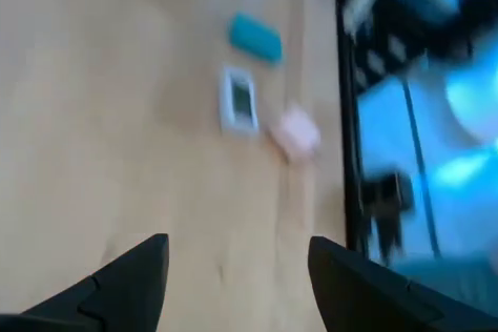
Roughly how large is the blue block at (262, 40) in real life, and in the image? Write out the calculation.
Physical span ≈ 6.4 cm
Opposite edges: (230, 25), (281, 49)
Apparent span = √((281 - 230)² + (49 - 25)²) = 56 px
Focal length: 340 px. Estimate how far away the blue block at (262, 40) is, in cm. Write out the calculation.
Distance from the camera = focal length × physical span / apparent span = 340 × 6.4 / 56 = 38.9 cm
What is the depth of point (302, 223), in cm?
33.3
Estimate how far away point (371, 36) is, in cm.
62.6
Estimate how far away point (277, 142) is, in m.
0.35
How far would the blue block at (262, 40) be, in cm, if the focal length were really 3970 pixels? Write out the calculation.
Distance from the camera = focal length × physical span / apparent span = 3970 × 6.4 / 56 = 453.7 cm
